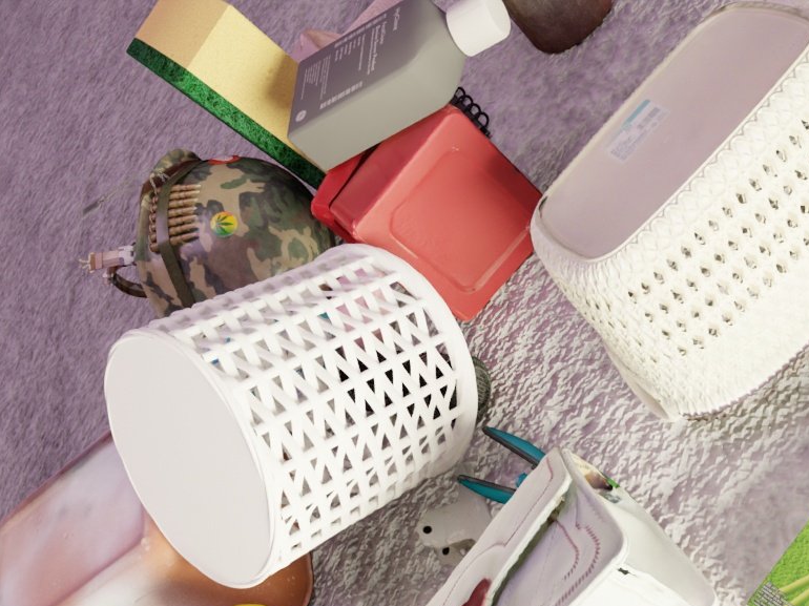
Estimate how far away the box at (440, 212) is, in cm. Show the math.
Edges: (327, 171), (483, 308)
True size ≈ 16.6 cm
Apparent size = √((483 - 327)² + (308 - 171)²) = 208 px
Focal length ≈ 960 px
Distance from the camera = focal length × true size / apparent size = 960 × 16.6 / 208 = 76.6 cm
